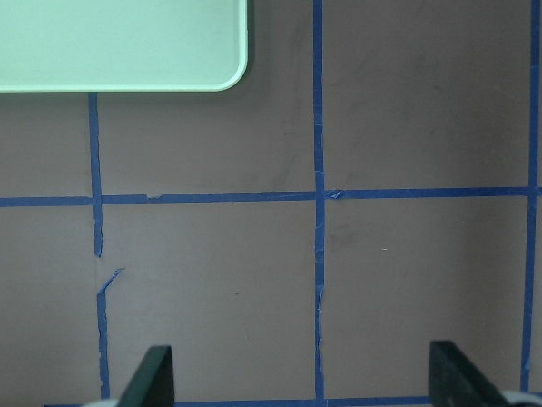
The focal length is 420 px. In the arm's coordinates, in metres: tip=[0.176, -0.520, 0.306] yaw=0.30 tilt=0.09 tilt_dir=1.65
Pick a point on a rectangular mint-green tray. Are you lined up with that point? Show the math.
Rectangular mint-green tray: at (48, 35)
Spot straight below the gripper: (275, 250)
Gap right in the picture ~ -0.232 m
Gap up in the picture ~ 0.234 m
Picture right, in the arm's axes = (cos(yaw), sin(yaw)) = (cos(0.30), sin(0.30)) = (0.955, 0.296)
Picture up, in the arm's axes = (-sin(yaw), cos(yaw)) = (-0.296, 0.955)
Move = gap right * picture right + gap up * picture up = -0.232 * (0.955, 0.296) + 0.234 * (-0.296, 0.955) = (-0.291, 0.155) m
New position = tip + move = (0.176, -0.520) + (-0.291, 0.155) = (-0.115, -0.365) m
Distance to move = sqrt((-0.291)**2 + 0.155**2) = 0.330 m
Lined up (within 0.02 m)? 0.330 >= 0.02, so no
